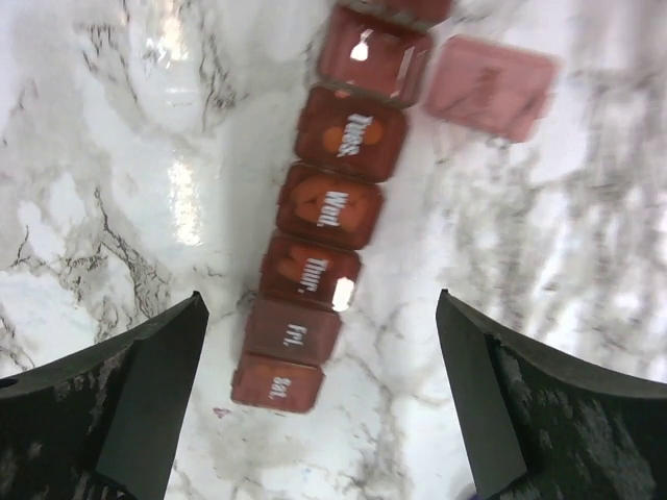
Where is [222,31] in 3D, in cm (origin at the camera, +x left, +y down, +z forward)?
(4.3, -8.4, 15.4)

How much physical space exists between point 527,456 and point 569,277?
15.1cm

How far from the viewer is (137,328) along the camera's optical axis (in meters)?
0.113

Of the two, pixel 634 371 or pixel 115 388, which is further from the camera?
pixel 634 371

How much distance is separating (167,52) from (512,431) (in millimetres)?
168

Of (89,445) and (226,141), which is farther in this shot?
(226,141)

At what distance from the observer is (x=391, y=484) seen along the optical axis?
0.811 feet

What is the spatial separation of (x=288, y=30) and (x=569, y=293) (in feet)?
0.598

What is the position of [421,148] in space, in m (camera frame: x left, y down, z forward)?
(-0.037, -0.045, 0.176)

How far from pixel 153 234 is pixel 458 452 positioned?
8.21 inches

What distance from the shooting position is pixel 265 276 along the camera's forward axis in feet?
0.546

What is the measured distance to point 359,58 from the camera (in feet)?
0.469

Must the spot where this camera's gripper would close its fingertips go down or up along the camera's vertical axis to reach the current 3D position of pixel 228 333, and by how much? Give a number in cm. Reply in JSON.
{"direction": "down", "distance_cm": 2.0}

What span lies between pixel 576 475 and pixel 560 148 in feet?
0.504

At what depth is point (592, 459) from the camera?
6.1 centimetres

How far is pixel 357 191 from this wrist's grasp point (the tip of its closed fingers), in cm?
4.6

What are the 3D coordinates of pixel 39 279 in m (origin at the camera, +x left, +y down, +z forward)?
(0.134, 0.012, 0.182)

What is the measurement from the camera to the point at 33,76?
154mm

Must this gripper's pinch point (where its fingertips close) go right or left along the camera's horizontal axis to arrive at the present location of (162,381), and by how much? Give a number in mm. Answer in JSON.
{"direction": "left", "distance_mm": 42}

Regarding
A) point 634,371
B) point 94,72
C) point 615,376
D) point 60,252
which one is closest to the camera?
point 615,376

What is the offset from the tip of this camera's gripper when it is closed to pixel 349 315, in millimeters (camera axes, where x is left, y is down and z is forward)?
(-13, 11, 53)

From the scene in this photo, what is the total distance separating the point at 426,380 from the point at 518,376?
0.144 metres

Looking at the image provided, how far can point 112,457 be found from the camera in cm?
8.7

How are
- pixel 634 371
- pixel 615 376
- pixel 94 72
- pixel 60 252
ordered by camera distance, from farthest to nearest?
pixel 634 371 → pixel 60 252 → pixel 94 72 → pixel 615 376

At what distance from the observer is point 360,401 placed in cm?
22.2

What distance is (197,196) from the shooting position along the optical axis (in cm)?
17.5

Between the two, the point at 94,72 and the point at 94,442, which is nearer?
the point at 94,442
